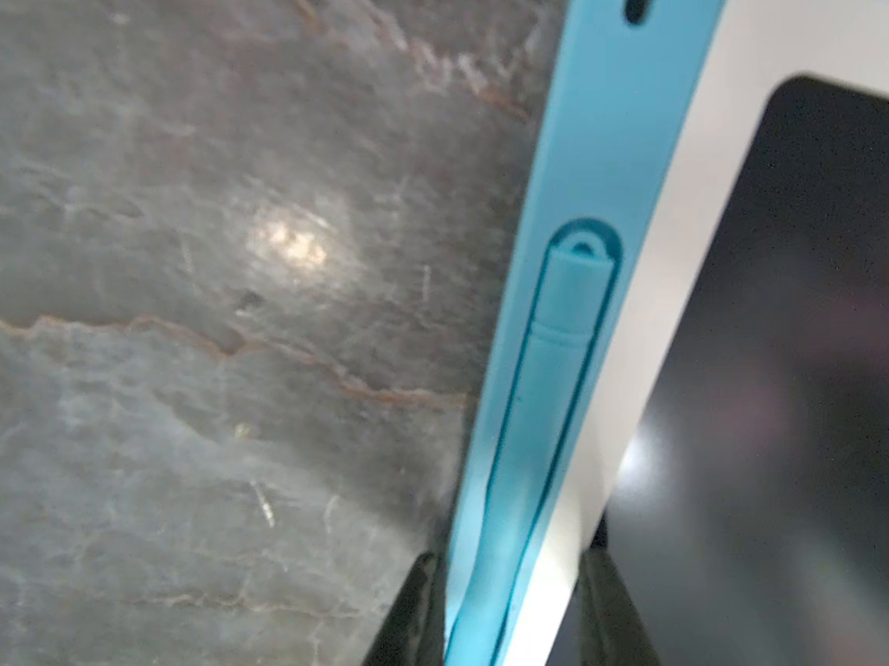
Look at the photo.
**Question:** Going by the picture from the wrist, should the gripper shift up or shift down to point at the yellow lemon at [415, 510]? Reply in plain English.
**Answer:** This image doesn't seem to have a yellow lemon in it.

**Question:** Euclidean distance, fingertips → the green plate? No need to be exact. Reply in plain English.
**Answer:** There isn't a green plate in this view.

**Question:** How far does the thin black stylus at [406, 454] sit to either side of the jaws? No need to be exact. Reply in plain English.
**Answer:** I can't tell, because I don't see any thin black stylus.

**Question:** From this vantage point, how far off is the stylus? No need to be exact. Reply in plain English.
**Answer:** It's about 76 millimeters away.

